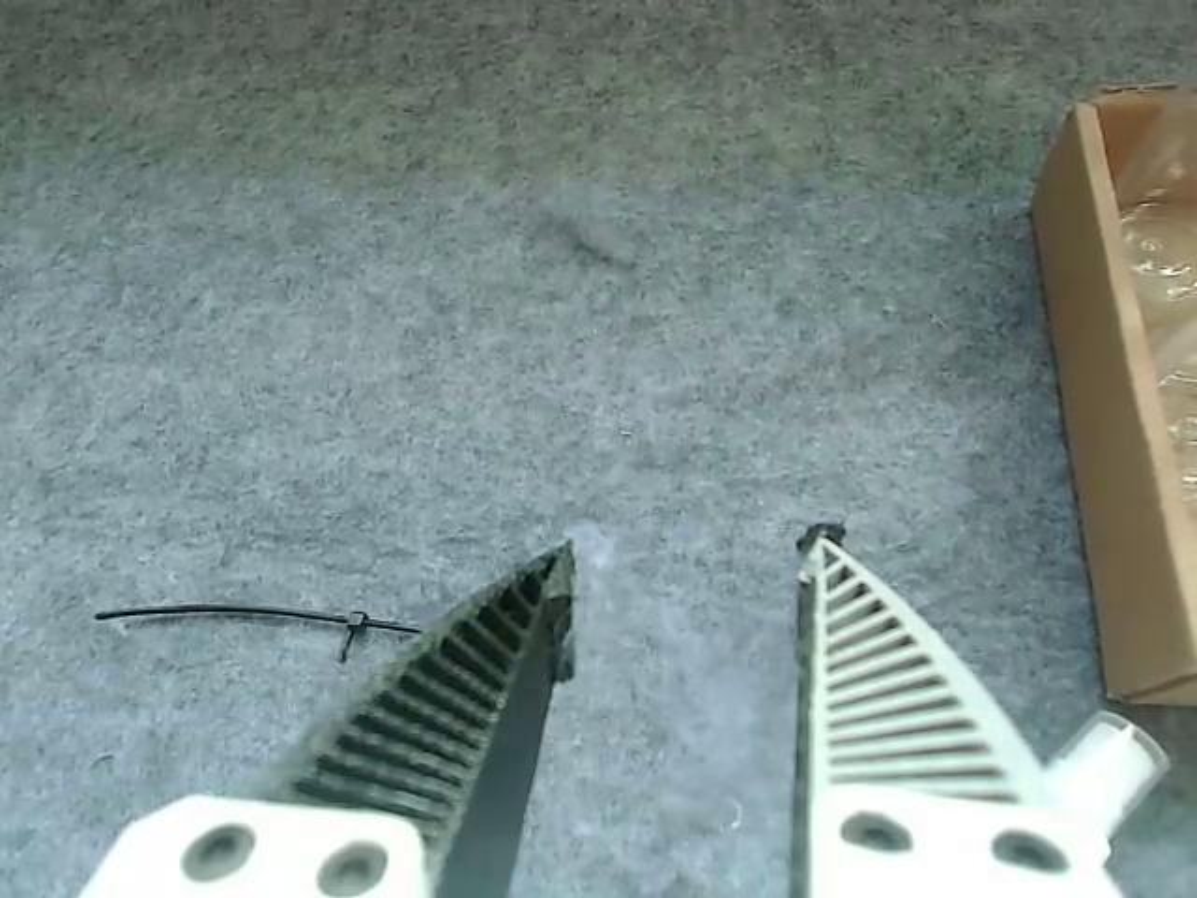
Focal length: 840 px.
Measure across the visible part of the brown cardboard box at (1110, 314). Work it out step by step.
Physical size ≈ 15.3 cm
Opposite edges: (1097, 100), (1135, 699)
Apparent size = √((1135 - 1097)² + (699 - 100)²) = 600 px
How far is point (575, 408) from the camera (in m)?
0.249
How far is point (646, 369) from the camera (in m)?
0.251
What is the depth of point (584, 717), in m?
0.214
